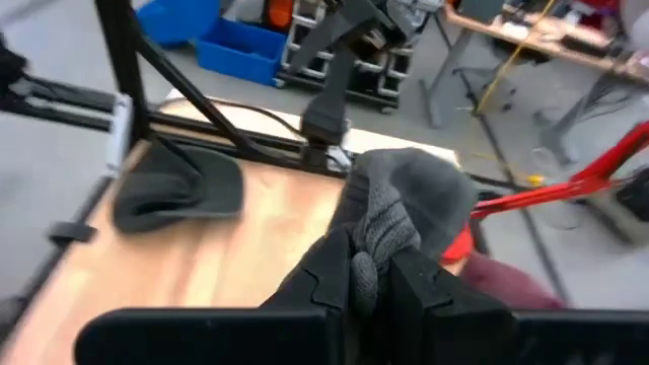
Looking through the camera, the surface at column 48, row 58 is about two hundred thirteen centimetres away.
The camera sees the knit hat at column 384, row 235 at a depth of nine centimetres.
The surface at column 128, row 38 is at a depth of fifty-two centimetres.
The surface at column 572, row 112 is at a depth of two hundred sixty-two centimetres.
